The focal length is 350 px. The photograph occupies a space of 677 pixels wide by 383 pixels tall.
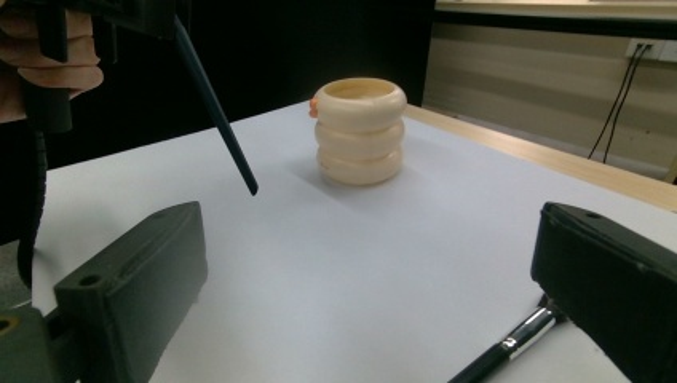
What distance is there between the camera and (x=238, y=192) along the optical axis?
1.292 feet

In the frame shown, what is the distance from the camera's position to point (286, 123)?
0.568 meters

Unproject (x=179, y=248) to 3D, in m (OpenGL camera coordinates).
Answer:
(-0.031, -0.011, -0.068)

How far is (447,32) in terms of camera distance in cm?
155.6

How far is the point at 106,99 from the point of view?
0.766 m

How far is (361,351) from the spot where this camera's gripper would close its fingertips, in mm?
147

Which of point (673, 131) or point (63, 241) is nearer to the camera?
point (63, 241)

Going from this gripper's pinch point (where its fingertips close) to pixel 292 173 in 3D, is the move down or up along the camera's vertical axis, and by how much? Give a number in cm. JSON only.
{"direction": "up", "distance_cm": 3.1}

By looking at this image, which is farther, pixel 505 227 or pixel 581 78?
pixel 581 78

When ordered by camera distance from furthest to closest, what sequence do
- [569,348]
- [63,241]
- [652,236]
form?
[63,241] > [652,236] > [569,348]

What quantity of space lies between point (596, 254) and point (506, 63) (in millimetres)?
1587

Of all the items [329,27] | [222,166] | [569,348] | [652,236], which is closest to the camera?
[569,348]

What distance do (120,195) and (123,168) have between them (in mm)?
75

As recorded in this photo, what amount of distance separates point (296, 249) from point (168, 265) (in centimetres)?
24.7

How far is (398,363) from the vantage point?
0.215 m

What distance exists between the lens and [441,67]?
164.9 centimetres

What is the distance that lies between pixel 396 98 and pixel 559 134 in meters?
1.328

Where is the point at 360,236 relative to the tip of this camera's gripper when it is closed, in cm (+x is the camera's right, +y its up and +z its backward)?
(1.2, -3.3, -20.7)

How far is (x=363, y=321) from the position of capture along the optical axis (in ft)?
0.796

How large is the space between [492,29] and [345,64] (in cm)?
70.4

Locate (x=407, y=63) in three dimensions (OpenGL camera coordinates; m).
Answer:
(0.283, 0.518, -1.385)

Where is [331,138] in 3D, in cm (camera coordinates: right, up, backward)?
(-0.6, 5.7, -36.9)

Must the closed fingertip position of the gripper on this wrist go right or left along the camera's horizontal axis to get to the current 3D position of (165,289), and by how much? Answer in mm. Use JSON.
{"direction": "left", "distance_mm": 41}

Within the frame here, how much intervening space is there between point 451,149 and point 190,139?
385 mm

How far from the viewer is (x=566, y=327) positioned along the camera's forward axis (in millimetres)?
230

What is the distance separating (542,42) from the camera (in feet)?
4.263
